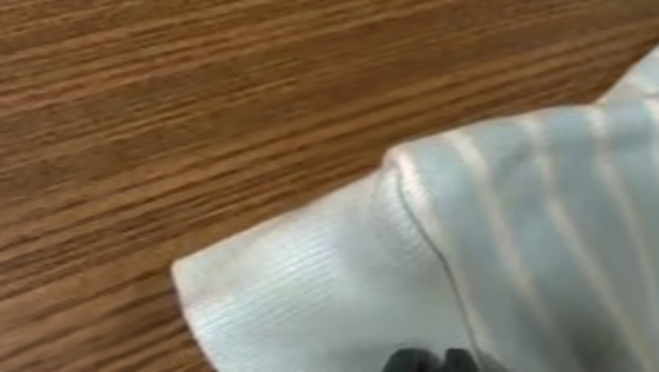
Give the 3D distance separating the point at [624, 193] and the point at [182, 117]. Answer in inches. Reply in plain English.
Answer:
The distance from the point at [624, 193] to the point at [182, 117] is 3.0 inches.
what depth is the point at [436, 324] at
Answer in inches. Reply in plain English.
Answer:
From the viewpoint of this photo, the point at [436, 324] is 4.2 inches away.
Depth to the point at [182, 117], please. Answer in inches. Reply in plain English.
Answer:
The distance between the lens and the point at [182, 117] is 4.5 inches.
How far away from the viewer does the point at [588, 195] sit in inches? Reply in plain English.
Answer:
The scene depth at the point at [588, 195] is 4.4 inches.
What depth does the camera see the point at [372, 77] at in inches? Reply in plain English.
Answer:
The camera sees the point at [372, 77] at a depth of 4.9 inches.
